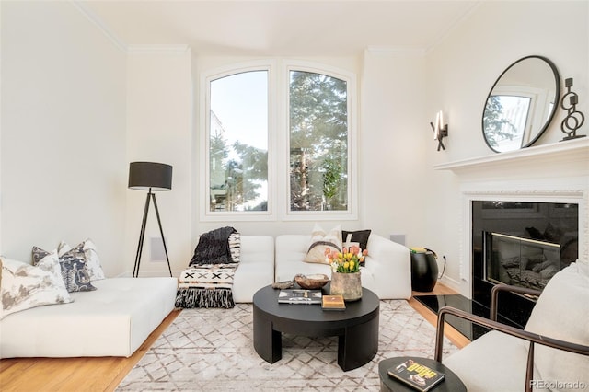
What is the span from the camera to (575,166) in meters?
1.99

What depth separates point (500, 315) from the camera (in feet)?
8.66

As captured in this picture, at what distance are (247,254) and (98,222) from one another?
1836 mm

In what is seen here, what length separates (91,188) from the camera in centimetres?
332

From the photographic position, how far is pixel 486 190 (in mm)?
2850

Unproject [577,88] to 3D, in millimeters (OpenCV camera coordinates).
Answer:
(2058, -780, 2074)

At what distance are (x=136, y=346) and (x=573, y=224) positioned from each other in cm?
328

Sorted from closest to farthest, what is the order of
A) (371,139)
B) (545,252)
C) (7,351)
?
(7,351) < (545,252) < (371,139)

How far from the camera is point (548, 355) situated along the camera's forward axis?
3.89ft

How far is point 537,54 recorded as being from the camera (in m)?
2.42

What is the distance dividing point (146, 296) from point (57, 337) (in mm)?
591

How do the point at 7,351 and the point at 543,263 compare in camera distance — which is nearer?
the point at 7,351

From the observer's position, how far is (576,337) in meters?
1.14

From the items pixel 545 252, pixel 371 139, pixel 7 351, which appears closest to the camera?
pixel 7 351

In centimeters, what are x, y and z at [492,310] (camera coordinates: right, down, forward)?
(122, 70, 175)

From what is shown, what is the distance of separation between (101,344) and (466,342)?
106 inches

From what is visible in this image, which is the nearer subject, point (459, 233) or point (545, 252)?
point (545, 252)

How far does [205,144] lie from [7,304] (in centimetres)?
293

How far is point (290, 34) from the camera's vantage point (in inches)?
149

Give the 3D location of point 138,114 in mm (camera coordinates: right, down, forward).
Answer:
(-2258, -1179, 4129)

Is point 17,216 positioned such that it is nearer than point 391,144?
Yes

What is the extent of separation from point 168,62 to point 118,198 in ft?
6.80

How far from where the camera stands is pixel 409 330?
245 centimetres
